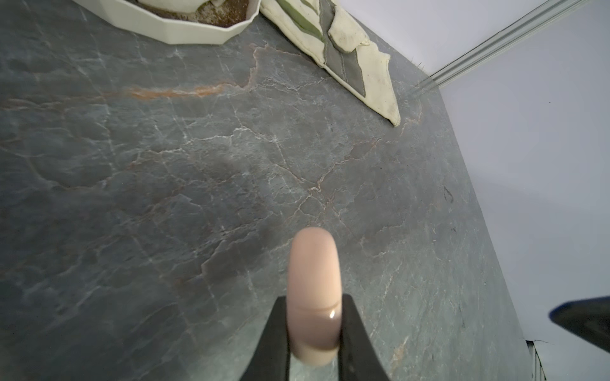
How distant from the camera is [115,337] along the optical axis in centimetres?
8.7

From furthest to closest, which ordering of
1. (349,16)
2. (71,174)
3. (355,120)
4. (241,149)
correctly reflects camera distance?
(349,16), (355,120), (241,149), (71,174)

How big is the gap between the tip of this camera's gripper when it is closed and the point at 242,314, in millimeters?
48

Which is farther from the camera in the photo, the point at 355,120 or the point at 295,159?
the point at 355,120

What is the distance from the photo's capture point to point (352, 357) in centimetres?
6.3

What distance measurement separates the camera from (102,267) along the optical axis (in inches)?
3.55

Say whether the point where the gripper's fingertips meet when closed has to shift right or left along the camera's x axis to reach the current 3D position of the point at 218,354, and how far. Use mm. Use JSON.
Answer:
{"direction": "left", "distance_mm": 45}

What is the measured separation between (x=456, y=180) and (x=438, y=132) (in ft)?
0.360

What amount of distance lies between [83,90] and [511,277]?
0.848m

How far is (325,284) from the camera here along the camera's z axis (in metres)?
0.074

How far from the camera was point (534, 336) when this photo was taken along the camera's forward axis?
1.833ft

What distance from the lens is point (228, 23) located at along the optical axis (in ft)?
0.531

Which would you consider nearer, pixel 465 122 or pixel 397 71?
pixel 397 71

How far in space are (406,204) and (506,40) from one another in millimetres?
579

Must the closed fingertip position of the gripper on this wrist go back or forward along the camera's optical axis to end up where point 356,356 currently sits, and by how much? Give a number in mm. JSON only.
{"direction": "back", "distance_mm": 31}

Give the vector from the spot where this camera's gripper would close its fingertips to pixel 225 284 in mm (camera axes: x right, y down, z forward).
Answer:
(-46, -1, 25)

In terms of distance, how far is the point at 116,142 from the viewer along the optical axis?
0.342ft

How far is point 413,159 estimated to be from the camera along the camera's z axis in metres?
0.344

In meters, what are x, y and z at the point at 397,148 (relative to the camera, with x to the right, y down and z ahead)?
(0.131, -0.054, 0.316)

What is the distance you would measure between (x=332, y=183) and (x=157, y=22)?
15.8 centimetres

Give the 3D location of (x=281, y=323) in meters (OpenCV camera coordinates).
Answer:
(-0.010, 0.045, 0.075)

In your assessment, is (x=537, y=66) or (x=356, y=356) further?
(x=537, y=66)

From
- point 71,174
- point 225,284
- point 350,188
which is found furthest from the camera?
point 350,188

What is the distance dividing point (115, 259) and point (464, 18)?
0.671 meters

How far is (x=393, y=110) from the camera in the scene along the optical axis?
32.1 centimetres

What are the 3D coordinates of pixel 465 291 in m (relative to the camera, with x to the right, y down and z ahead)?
(0.252, 0.157, 0.343)

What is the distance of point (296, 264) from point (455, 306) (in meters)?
0.335
